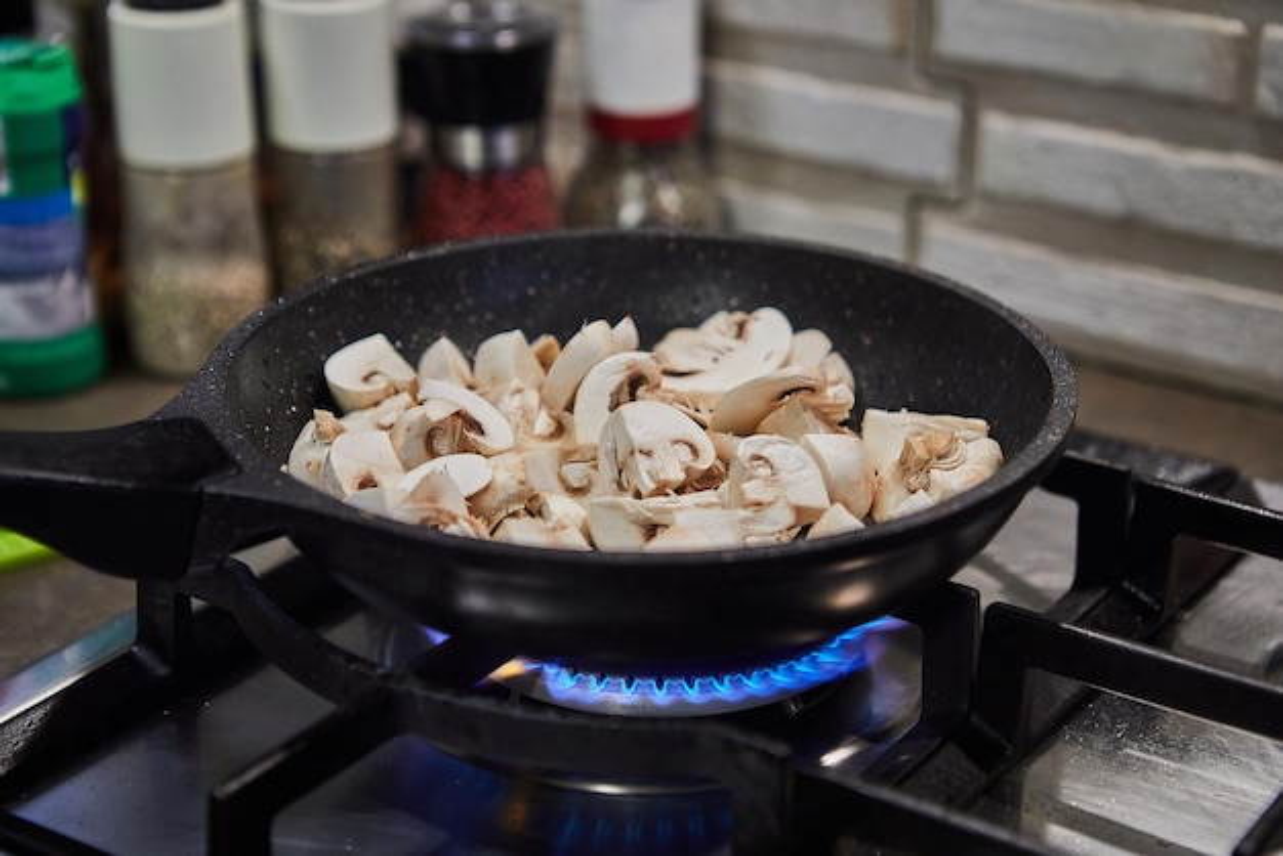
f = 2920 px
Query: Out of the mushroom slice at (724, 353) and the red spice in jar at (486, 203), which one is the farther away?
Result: The red spice in jar
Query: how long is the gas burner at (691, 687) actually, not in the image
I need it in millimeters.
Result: 129 millimeters
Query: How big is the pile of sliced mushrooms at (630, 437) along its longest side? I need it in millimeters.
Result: 196 millimeters
